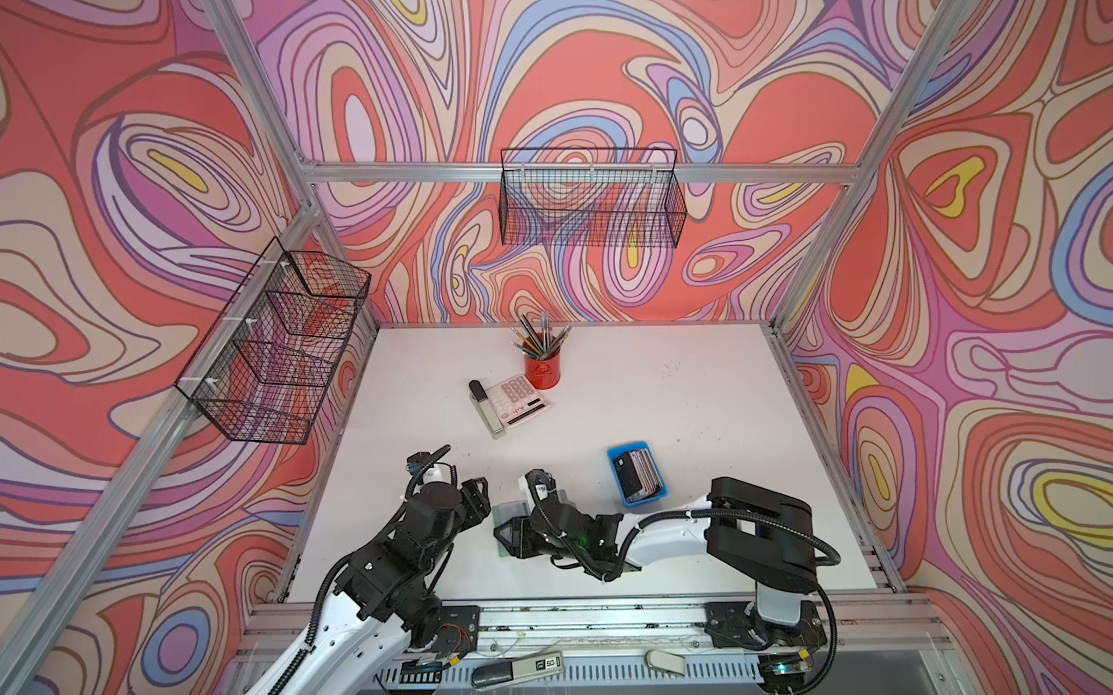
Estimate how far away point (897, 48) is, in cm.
78.3
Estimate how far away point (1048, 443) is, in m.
0.577
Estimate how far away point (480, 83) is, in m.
0.822
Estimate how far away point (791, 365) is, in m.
1.214
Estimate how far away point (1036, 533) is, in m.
0.594
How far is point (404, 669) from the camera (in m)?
0.713
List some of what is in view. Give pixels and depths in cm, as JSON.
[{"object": "red metal pen cup", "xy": [545, 375], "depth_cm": 104.6}, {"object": "pink calculator", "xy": [515, 401], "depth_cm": 103.7}, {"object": "pens and pencils bunch", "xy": [544, 347], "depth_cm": 106.3}, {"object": "grey remote device", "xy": [513, 670], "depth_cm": 66.6}, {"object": "aluminium base rail", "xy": [486, 626], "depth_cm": 75.8}, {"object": "grey stapler black tip", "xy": [477, 394], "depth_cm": 102.1}]
